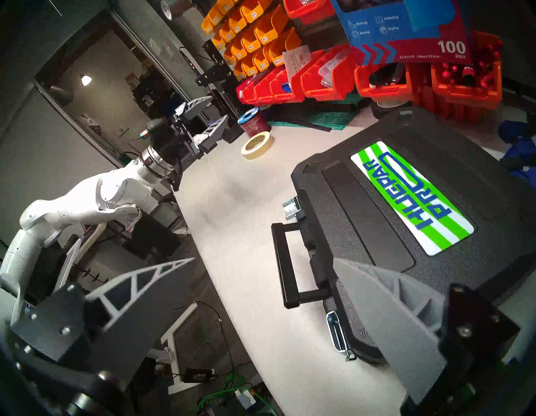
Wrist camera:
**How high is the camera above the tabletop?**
Approx. 27.9cm.

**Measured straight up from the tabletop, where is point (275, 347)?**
Approx. 0.0cm.

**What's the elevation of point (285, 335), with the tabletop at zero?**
Approx. 0.0cm.

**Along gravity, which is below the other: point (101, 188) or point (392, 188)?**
Point (392, 188).

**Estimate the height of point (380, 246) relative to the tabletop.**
Approx. 10.9cm.

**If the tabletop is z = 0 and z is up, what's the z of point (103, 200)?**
Approx. 23.4cm.

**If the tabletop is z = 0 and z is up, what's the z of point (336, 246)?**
Approx. 10.9cm.

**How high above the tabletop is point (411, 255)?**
Approx. 10.9cm.

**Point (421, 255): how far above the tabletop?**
Approx. 10.9cm.

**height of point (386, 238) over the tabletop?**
Approx. 10.9cm.

